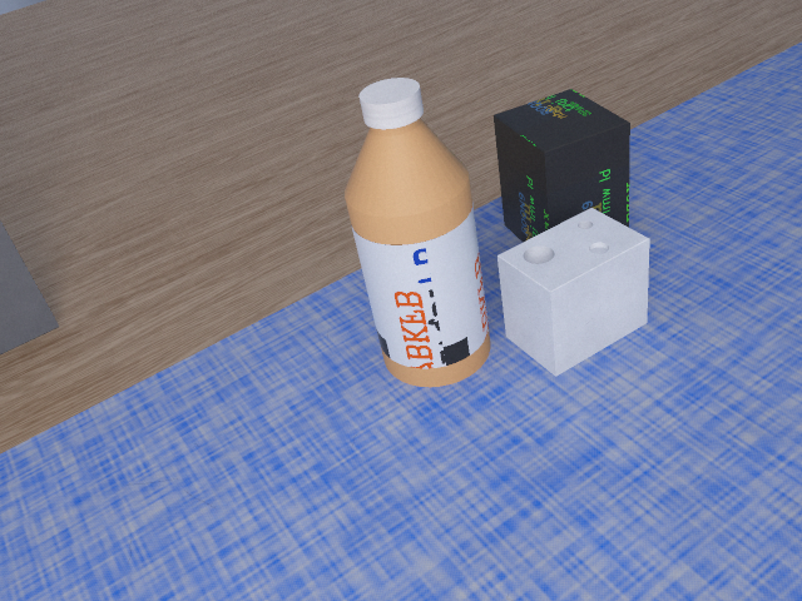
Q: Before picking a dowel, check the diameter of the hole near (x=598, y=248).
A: 0.01 m
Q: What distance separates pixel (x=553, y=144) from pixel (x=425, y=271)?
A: 0.13 m
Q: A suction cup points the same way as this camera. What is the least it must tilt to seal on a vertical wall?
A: 37°
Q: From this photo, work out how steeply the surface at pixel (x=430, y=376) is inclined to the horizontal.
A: 90°
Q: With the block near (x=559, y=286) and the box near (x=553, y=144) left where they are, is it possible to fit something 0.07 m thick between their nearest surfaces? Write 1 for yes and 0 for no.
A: 0
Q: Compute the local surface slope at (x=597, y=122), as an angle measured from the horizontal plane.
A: 0°
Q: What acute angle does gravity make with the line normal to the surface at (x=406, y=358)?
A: 90°
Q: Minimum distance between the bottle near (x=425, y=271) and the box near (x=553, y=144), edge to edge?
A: 0.07 m
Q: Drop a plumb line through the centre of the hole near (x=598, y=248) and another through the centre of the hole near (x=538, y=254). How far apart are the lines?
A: 0.03 m
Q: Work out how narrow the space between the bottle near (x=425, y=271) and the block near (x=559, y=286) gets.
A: 0.01 m
